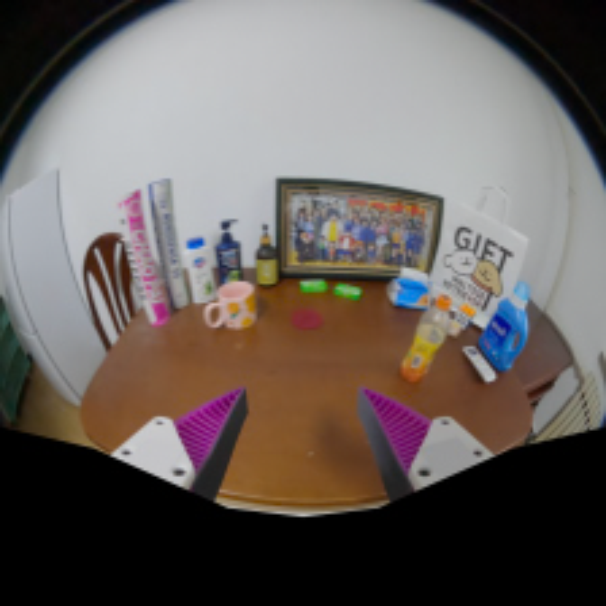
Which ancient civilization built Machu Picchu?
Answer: The Inca
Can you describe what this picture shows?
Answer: A fisheye view shows two purple-and-black gripper fingers in front of a brown wooden table holding bottles, a mug, a framed group photo and a gift bag against a white wall.
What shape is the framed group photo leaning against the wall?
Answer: Rectangular
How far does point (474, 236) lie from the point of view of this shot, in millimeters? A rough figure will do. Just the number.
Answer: 572
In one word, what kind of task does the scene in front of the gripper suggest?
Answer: Tidying
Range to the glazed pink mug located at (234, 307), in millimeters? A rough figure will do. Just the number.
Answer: 568
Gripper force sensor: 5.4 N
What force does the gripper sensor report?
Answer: 5.4 N
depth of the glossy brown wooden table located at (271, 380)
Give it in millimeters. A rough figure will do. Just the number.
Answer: 479
